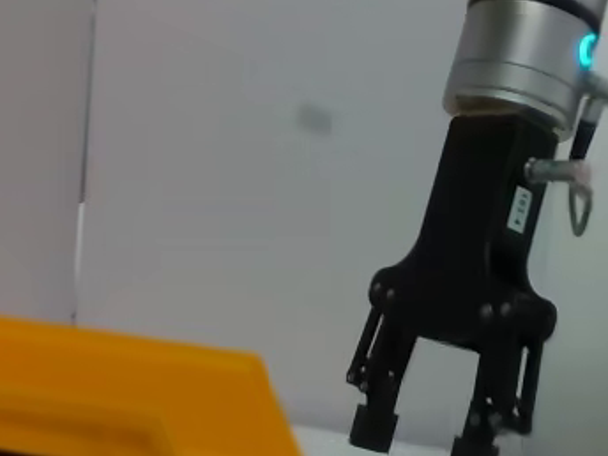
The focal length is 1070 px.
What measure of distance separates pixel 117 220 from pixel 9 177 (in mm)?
136

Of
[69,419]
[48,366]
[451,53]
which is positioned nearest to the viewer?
[69,419]

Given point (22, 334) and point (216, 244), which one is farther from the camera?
point (216, 244)

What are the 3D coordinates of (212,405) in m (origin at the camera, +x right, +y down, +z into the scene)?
(-0.052, 0.102, 0.619)

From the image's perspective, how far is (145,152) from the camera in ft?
3.227

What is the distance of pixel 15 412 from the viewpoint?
500 millimetres

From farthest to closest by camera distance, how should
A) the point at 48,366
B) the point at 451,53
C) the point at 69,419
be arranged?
1. the point at 451,53
2. the point at 48,366
3. the point at 69,419

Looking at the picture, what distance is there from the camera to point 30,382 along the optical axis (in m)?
0.644

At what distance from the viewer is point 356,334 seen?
944mm

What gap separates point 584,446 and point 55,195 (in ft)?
7.117

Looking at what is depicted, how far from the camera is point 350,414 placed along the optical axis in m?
0.951

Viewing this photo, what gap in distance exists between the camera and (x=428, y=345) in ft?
3.046

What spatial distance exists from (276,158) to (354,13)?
142 millimetres

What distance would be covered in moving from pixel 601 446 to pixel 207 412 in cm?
238.3

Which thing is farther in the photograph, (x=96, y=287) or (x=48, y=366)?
(x=96, y=287)

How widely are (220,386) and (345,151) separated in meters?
0.367

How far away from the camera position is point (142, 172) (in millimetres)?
986

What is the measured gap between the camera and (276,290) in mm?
962

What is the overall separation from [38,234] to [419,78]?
0.349 meters

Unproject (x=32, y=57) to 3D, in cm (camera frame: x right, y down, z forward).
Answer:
(-21.7, -13.7, 89.3)

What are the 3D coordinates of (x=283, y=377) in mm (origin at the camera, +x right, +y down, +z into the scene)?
(-18, 134, 964)

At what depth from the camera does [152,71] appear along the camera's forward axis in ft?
3.202
